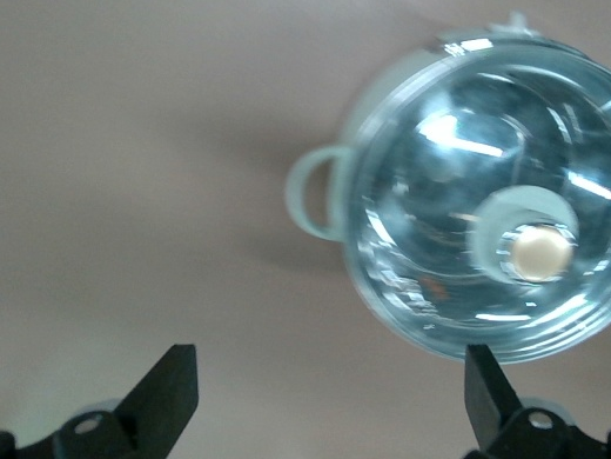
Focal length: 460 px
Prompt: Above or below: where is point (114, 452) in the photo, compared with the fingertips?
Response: below

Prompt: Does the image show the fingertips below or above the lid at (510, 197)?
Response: below

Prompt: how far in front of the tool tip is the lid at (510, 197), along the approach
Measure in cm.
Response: around 12.0 centimeters

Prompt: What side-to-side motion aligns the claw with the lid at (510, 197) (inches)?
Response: right by 4.0 inches

